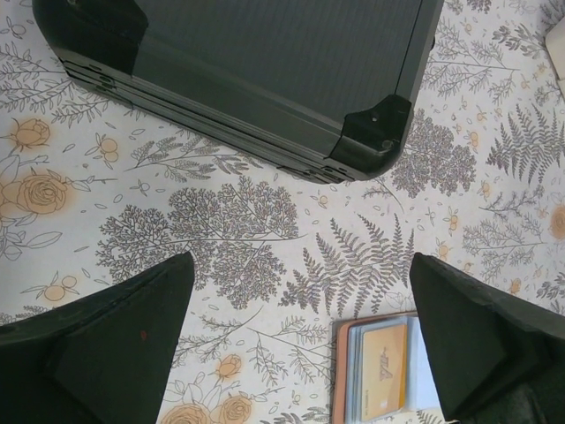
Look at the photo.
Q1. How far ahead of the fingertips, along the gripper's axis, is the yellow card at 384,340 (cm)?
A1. 6.0 centimeters

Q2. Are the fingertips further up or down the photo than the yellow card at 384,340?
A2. up

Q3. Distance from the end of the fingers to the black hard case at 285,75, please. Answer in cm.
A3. 11.1 centimeters

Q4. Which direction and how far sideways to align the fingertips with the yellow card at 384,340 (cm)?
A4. right by 7.3 centimeters

